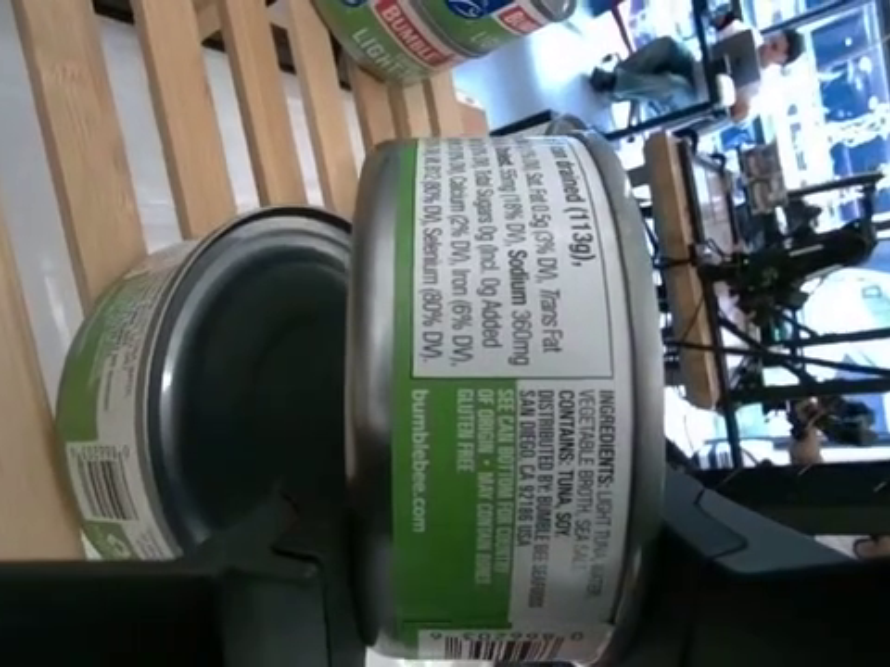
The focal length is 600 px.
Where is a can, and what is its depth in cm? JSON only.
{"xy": [505, 354], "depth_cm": 6.5}
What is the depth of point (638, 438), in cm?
6.4
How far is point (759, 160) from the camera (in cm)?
196.9
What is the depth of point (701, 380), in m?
1.631
